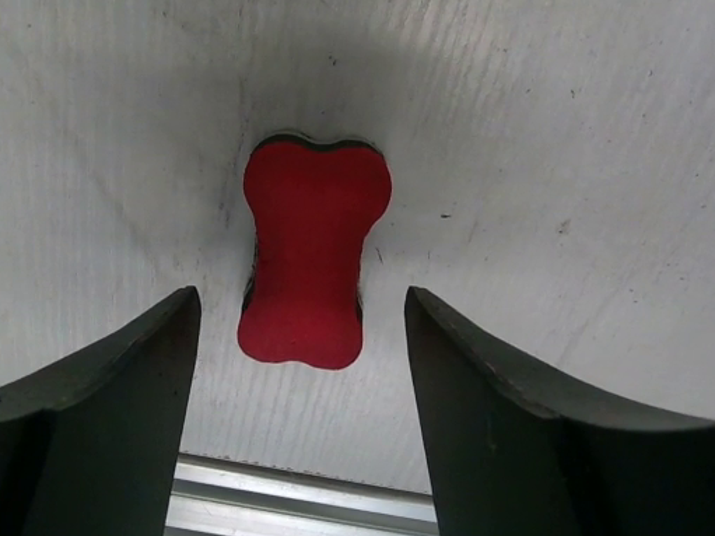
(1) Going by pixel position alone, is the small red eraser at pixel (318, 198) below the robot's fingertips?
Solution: No.
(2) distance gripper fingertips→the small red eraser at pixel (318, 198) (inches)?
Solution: The separation between the fingertips and the small red eraser measures 1 inch.
